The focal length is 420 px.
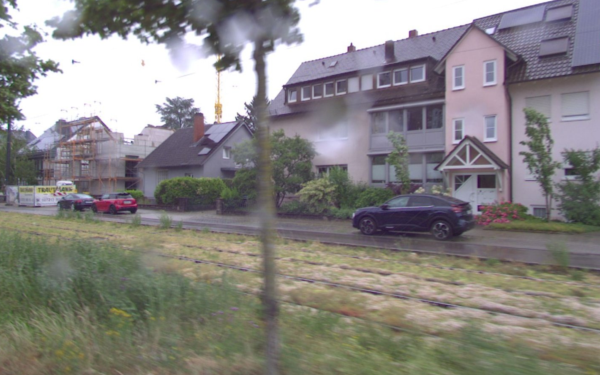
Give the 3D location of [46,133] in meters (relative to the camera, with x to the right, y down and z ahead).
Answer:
(-39.00, -8.03, 61.32)

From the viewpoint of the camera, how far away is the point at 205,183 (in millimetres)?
31787

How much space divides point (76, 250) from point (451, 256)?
921 centimetres

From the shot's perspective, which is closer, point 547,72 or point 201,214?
point 547,72

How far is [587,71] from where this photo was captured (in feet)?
64.5

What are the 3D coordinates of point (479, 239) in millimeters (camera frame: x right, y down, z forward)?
(6133, 1726, 15262)

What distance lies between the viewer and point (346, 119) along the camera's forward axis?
2724cm

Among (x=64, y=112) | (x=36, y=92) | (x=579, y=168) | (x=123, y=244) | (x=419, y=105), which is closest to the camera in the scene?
(x=36, y=92)

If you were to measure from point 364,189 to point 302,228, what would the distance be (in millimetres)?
7073

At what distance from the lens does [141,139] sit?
52044mm

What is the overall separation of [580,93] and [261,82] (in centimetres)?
2230

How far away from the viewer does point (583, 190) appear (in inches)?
751

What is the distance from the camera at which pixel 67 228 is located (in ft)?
58.1

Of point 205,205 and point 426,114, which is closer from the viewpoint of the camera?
point 426,114

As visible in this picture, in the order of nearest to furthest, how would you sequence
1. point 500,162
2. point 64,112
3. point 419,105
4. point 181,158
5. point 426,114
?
1. point 500,162
2. point 419,105
3. point 426,114
4. point 181,158
5. point 64,112

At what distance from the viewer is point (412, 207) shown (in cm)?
1533

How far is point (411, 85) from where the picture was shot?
993 inches

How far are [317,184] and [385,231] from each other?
8347 millimetres

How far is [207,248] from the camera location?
462 inches

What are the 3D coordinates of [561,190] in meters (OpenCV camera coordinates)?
(12.01, 0.13, 20.79)

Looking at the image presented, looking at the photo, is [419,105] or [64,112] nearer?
[419,105]

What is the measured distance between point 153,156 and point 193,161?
7.74 metres

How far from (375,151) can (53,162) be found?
39.4 meters
